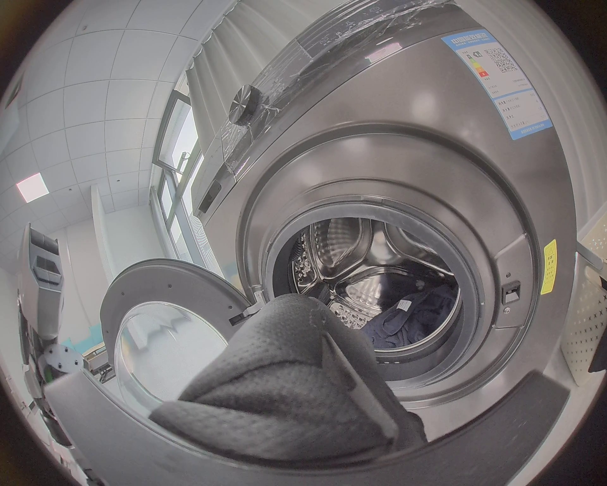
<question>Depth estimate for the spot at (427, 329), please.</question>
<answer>297 millimeters.</answer>
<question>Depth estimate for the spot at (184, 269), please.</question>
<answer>273 millimeters.</answer>
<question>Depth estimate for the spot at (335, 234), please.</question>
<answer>518 millimeters.</answer>
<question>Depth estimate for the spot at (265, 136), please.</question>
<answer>182 millimeters.</answer>
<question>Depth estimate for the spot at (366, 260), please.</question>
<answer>466 millimeters.</answer>
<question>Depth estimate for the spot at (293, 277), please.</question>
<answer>352 millimeters.</answer>
